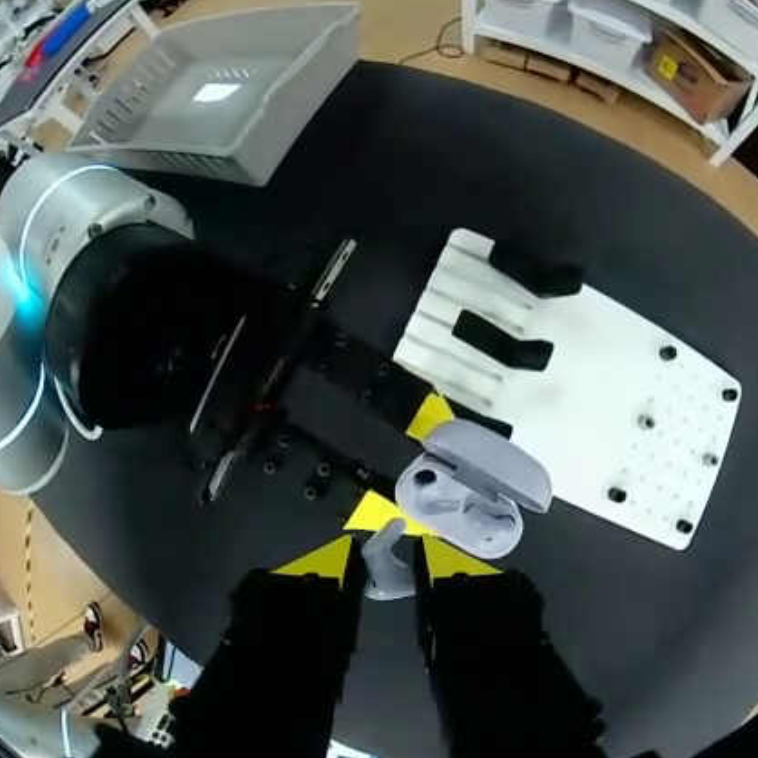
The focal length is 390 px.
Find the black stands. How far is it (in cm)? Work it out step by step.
Position in the image: (499, 341)
Opposite edges: (453, 325), (548, 362)
Span in pixels = sqrt((548 - 453)**2 + (362 - 325)**2) = 102 px
Real span ~ 6.7 cm
Depth = focal length * real span / span in pixels = 390 * 6.7 / 102 = 25.6 cm
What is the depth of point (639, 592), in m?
0.253
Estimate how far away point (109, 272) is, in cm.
8.6
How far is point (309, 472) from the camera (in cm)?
15.1
